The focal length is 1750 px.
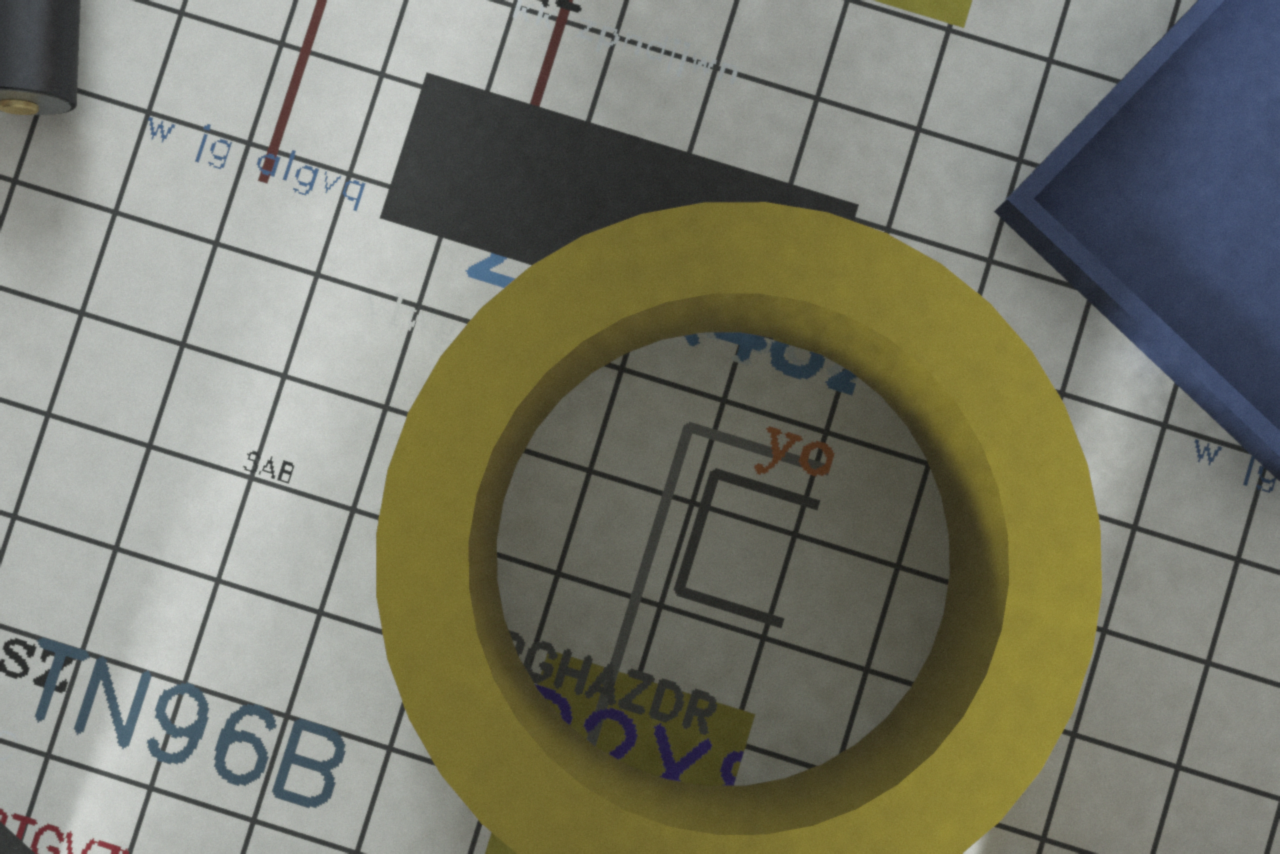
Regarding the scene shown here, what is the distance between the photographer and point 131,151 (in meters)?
0.298

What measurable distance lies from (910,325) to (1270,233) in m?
0.084

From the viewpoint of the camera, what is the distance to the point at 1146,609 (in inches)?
11.54

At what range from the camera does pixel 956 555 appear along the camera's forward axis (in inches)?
11.29

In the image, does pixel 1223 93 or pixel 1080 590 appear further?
pixel 1223 93

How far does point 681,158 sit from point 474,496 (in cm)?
8.2

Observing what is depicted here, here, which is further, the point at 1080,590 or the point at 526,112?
the point at 526,112

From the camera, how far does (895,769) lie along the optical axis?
0.831 ft

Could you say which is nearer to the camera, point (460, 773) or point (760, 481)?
point (460, 773)

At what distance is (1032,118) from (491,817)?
0.487 ft

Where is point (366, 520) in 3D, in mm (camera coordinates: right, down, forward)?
(-46, 16, 294)

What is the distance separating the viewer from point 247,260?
0.297 m

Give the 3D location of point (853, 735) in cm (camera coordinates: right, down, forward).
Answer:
(3.6, 5.1, 29.2)

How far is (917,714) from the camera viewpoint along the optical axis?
0.893 ft

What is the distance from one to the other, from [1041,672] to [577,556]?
0.084m

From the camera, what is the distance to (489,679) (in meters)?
0.245

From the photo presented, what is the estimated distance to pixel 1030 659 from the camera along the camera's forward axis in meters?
0.245

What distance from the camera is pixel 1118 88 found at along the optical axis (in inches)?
11.31

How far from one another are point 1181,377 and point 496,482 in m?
0.115

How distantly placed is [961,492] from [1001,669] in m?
0.038

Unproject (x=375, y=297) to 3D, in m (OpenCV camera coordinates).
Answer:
(-0.045, -0.022, 0.297)
